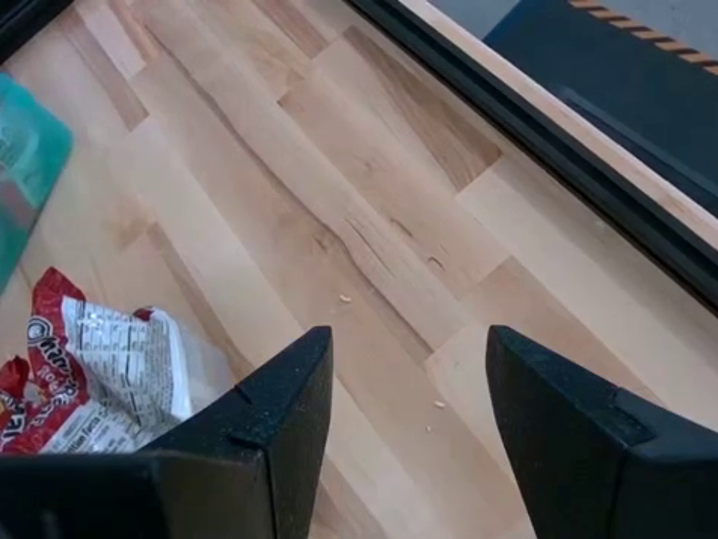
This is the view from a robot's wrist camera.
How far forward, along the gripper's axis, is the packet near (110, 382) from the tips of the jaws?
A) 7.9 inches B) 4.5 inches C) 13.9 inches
B

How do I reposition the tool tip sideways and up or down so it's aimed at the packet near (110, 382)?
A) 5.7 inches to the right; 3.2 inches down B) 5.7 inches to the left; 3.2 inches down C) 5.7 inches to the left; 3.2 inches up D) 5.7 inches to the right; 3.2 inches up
B

